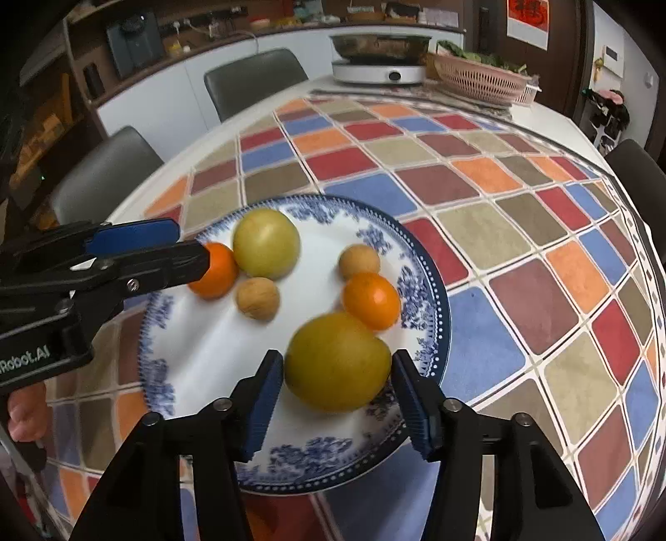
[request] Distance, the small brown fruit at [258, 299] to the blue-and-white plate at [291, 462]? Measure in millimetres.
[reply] Estimated: 93 mm.
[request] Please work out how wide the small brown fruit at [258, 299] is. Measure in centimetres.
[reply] 2.8 cm wide.
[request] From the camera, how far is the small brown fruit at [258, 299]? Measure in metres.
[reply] 0.145 m or so.
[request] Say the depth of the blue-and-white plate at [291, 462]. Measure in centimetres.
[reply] The depth is 10.6 cm.
